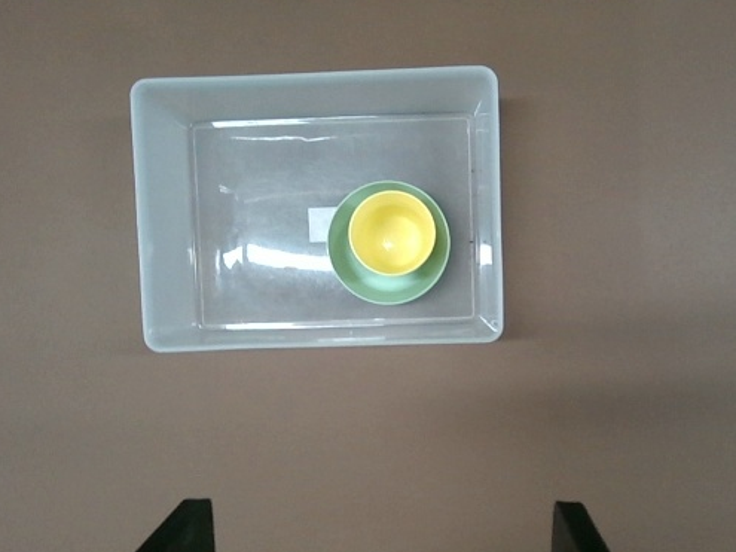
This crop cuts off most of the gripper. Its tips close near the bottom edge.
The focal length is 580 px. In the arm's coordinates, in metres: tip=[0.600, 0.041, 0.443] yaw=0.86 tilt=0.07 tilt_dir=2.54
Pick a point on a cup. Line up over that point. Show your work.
Cup: pixel (393, 232)
Where the gripper would land: (414, 370)
Gap right in the picture ≈ -0.017 m
Gap up in the picture ≈ 0.139 m
Picture right, in the arm's axes = (cos(yaw), sin(yaw)) = (cos(0.86), sin(0.86)) = (0.652, 0.758)
Picture up, in the arm's axes = (-sin(yaw), cos(yaw)) = (-0.758, 0.652)
Move = gap right × picture right + gap up × picture up = -0.017 × (0.652, 0.758) + 0.139 × (-0.758, 0.652) = (-0.116, 0.078) m
Target = tip + move = (0.600, 0.041) + (-0.116, 0.078) = (0.484, 0.119) m
Length of the move = √((-0.116)² + 0.078²) = 0.140 m
Already lined up (within 0.02 m)? 0.140 ≥ 0.02, so no
